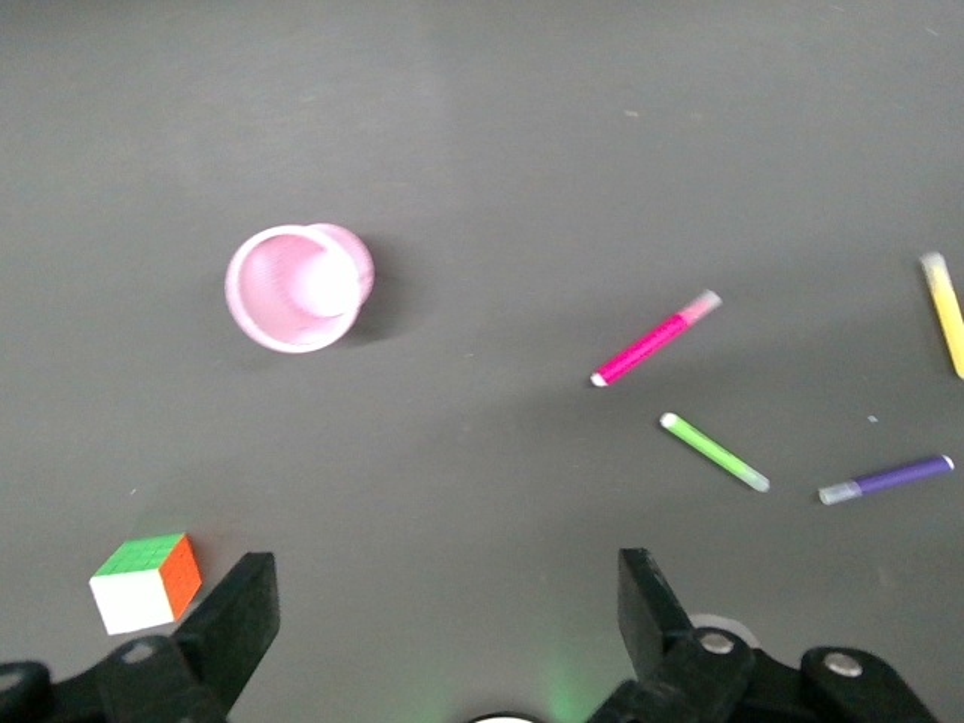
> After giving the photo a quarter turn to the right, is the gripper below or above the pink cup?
below
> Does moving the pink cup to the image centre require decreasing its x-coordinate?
no
